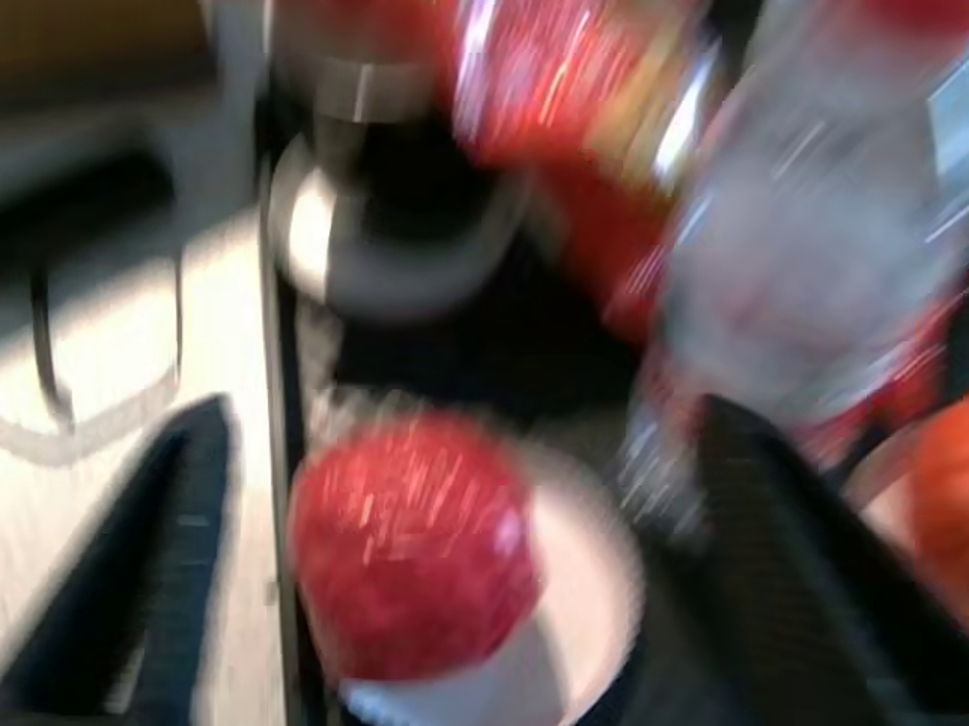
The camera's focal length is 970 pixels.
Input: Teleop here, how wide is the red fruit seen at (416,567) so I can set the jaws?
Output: 67 mm
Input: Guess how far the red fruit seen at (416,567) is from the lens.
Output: 264 mm
